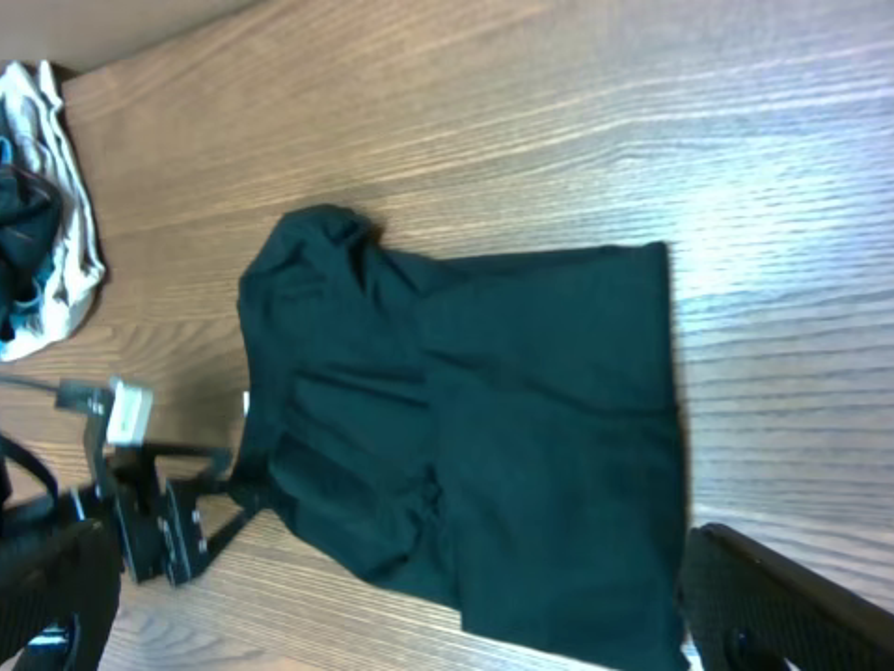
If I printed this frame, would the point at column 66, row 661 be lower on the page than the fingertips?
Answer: Yes.
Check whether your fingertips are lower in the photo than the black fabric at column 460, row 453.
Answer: Yes.
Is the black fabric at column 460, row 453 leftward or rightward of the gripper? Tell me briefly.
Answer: Should be right.
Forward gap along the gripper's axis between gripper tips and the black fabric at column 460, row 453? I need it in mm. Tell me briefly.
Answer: It's 252 millimeters.
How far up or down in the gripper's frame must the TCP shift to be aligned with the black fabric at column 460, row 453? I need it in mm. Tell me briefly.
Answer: The gripper should go 162 millimeters down.
